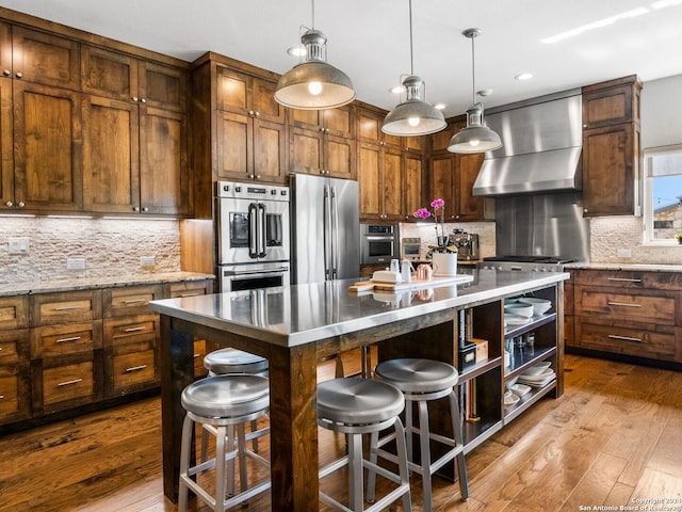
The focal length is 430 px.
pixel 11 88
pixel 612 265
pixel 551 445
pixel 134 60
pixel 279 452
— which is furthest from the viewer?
pixel 612 265

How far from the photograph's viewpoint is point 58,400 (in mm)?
2803

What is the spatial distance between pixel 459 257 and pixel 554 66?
2.47m

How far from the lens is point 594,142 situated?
177 inches

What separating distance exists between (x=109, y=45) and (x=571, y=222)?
4784mm

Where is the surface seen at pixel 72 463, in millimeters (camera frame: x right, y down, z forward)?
(-1424, 1101, 2281)

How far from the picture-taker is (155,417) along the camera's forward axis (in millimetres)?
2871

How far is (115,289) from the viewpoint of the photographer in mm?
3021

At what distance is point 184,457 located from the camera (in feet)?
5.49

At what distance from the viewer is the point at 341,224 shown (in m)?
4.52

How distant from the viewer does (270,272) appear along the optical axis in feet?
12.7

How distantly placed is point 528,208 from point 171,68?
4.12m

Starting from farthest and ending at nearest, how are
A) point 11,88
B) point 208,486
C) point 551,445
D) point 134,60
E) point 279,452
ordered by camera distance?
point 134,60 > point 11,88 > point 551,445 > point 208,486 > point 279,452

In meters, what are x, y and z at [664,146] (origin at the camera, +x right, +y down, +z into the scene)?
(3.25, -1.10, 4.31)

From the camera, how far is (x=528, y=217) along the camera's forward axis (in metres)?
5.16

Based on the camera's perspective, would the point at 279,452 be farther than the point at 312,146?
No

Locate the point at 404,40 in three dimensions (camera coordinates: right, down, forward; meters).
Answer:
(0.50, -1.70, 3.38)

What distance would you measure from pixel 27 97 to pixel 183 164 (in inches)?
45.5

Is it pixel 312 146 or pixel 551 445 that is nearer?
pixel 551 445

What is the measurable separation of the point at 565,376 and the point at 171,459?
3203 mm

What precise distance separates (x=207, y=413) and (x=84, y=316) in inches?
74.2

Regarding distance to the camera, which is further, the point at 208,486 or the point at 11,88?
the point at 11,88

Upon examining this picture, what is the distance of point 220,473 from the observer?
1.48m
